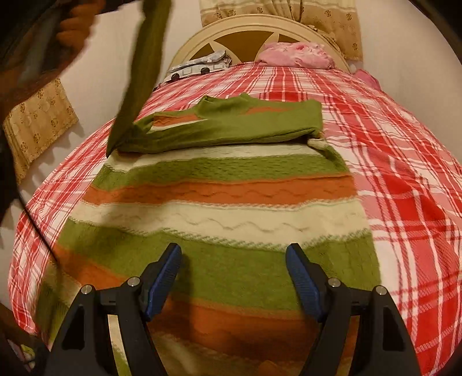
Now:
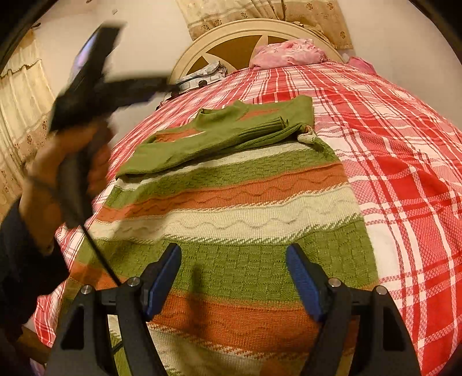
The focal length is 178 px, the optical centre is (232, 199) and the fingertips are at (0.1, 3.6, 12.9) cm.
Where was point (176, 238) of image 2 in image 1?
[176, 234]
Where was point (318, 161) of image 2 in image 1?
[329, 169]
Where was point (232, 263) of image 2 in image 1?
[241, 268]
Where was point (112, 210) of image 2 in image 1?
[100, 191]
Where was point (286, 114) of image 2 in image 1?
[297, 115]
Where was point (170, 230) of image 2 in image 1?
[169, 223]
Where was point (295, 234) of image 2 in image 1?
[307, 242]
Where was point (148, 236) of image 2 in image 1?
[142, 226]
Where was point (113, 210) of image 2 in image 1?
[102, 192]
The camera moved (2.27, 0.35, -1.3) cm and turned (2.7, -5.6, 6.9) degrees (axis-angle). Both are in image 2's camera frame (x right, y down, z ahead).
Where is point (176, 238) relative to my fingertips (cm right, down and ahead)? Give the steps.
Match in image 1: (176, 234)
Lens distortion: small
Without the rotation = (176, 234) rotated by (-2.7, 5.6, -6.9) degrees = (199, 247)
Shift in x = 199 - 176 = 23 px
Pixels from centre = 199 - 232 = -33 px
Depth = (focal length * move right - pixels from centre * move ahead) / shift = (178 * 2.27 - (-33) * (-1.3)) / 23 = (404.06 - 42.9) / 23 = 361.16 / 23 = 15.7 cm
Right of the camera ~ -5.2 cm
Down from the camera ~ 3.6 cm
From the fingertips = (right, down, depth) - fingertips = (-5.2, 3.6, 15.7) - (0.1, 3.6, 12.9) = (-5.3, 0.0, 2.8) cm
If I closed now, would that point be between the fingertips? no
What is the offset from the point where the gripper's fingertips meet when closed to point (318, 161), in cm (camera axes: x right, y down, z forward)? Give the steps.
Match in image 1: (329, 169)
Lens distortion: too large to triangulate
Depth ~ 16.6 cm
Right of the camera ~ 8.9 cm
Down from the camera ~ -4.0 cm
From the fingertips = (right, down, depth) - fingertips = (8.9, -4.0, 16.6) - (0.1, 3.6, 12.9) = (8.8, -7.6, 3.7) cm
If I closed now, would that point be between the fingertips? no
